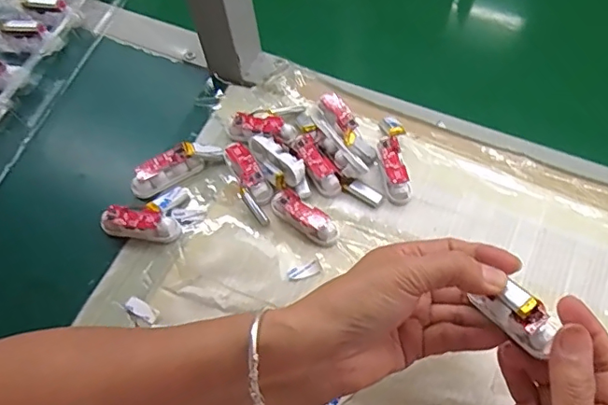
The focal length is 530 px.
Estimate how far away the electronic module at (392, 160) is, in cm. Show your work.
Endpoints: (389, 116), (398, 205)
True size ≈ 7.6 cm
Apparent size = sqrt((398 - 389)^2 + (205 - 116)^2) = 89 px
Depth = focal length * true size / apparent size = 530 * 7.6 / 89 = 45.3 cm
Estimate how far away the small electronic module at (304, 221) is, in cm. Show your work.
Endpoints: (274, 195), (336, 241)
True size ≈ 6.2 cm
Apparent size = sqrt((336 - 274)^2 + (241 - 195)^2) = 77 px
Depth = focal length * true size / apparent size = 530 * 6.2 / 77 = 42.7 cm
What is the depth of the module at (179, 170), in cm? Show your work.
Endpoints: (132, 193), (220, 148)
True size ≈ 8.3 cm
Apparent size = sqrt((220 - 132)^2 + (193 - 148)^2) = 99 px
Depth = focal length * true size / apparent size = 530 * 8.3 / 99 = 44.4 cm
